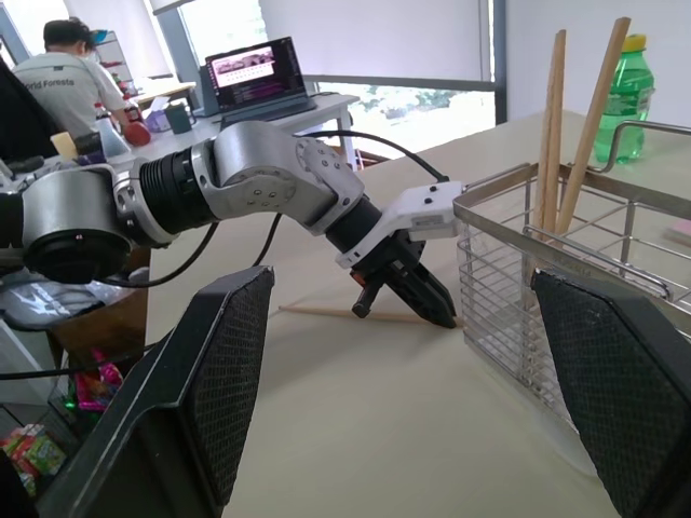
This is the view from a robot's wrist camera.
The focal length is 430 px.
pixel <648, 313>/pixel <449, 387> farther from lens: Pixel <449, 387>.
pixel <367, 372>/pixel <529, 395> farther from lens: Pixel <367, 372>.
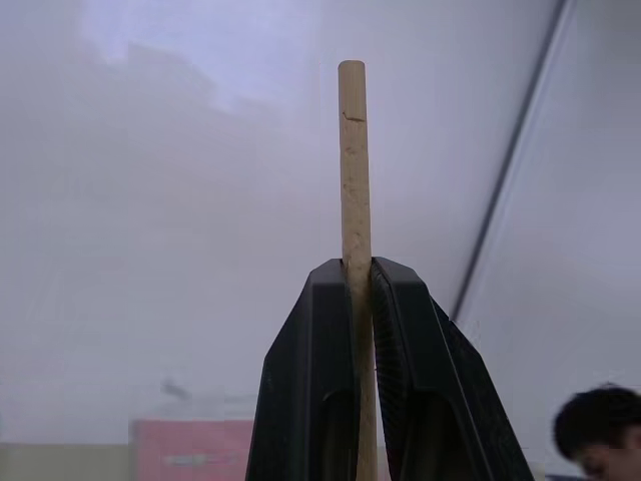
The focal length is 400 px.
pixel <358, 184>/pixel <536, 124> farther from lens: Pixel <536, 124>.
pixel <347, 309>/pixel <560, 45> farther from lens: Pixel <560, 45>.
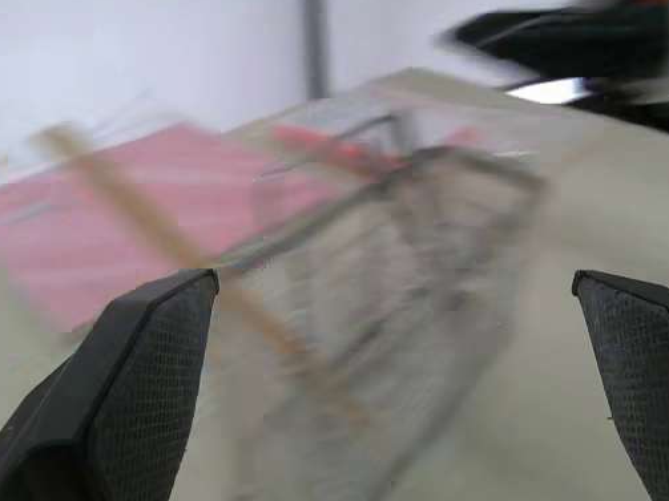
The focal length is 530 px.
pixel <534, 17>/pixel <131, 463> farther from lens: Pixel <534, 17>.
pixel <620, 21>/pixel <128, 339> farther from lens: Pixel <620, 21>.
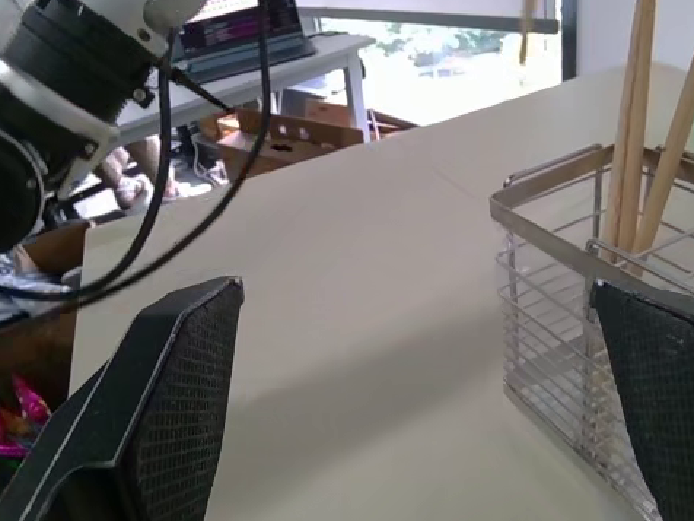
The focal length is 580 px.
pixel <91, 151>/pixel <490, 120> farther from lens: Pixel <490, 120>.
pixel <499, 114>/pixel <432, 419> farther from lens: Pixel <499, 114>.
